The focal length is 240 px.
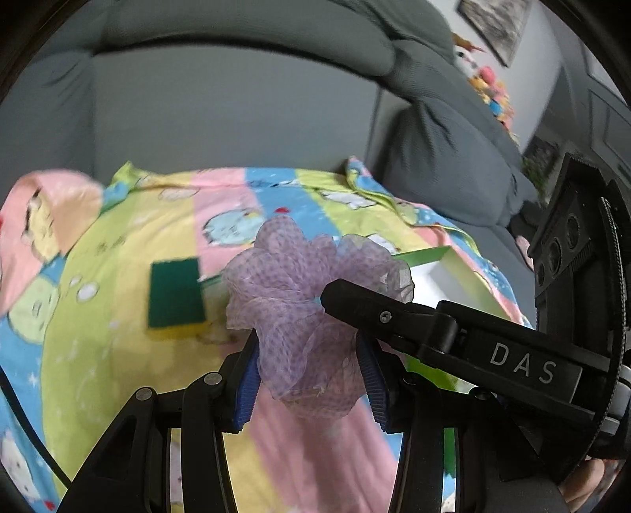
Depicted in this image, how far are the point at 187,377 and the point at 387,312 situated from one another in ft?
0.62

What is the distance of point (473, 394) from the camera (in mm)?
64

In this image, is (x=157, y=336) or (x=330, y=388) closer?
(x=330, y=388)

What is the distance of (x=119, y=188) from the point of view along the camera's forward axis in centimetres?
35.0

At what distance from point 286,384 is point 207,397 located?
5.1cm

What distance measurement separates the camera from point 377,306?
0.301ft

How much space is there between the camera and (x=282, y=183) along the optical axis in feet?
1.58

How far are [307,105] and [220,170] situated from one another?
248mm

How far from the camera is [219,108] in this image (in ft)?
1.29

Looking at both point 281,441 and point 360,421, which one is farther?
point 360,421

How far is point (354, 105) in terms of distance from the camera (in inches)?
20.35

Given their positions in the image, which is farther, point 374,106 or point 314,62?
point 374,106

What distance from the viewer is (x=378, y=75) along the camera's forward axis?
0.48 meters

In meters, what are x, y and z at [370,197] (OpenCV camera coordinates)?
(0.129, -0.165, 0.531)

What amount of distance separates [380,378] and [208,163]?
521 millimetres

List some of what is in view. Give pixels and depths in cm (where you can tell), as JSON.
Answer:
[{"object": "cartoon-print blanket", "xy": [118, 355], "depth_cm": 16.9}, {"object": "purple mesh bath pouf", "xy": [300, 300]}, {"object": "green-topped yellow sponge", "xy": [176, 294], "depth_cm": 21.1}, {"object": "grey cushion", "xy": [446, 158], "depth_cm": 51.3}]

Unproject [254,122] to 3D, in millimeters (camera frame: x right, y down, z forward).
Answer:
(-127, -316, 444)

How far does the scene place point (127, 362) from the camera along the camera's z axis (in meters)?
0.17
